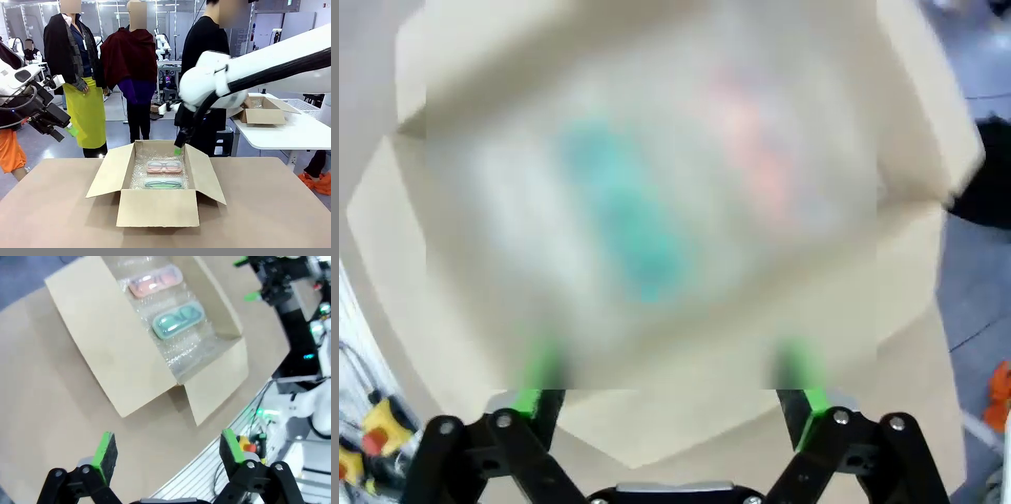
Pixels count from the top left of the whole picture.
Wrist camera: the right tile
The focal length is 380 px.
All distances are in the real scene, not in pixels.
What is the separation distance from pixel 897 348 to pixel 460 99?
0.477 m

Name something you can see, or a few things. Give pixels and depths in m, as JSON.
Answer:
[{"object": "teal pack", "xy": [623, 210], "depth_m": 0.324}, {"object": "pink pack", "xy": [754, 157], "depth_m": 0.319}]

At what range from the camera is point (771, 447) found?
0.360 meters

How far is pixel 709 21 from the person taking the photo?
308mm

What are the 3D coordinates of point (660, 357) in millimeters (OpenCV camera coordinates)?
(-12, 72, 274)

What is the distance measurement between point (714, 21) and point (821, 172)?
0.569 feet

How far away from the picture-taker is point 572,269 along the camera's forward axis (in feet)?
1.075

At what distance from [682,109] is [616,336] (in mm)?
209

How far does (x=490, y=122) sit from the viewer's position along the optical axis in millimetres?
305

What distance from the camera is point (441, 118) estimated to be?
0.256m

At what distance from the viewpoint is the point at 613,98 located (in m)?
0.312

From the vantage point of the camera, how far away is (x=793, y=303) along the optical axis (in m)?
0.252

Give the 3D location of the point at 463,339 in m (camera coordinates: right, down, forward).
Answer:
(-0.151, 0.057, 0.237)

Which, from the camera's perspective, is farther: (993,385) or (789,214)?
(993,385)

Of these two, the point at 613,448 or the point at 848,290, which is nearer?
the point at 848,290

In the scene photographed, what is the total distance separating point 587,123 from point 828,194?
8.81 inches

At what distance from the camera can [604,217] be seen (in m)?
0.324

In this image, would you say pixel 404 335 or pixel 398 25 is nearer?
pixel 404 335
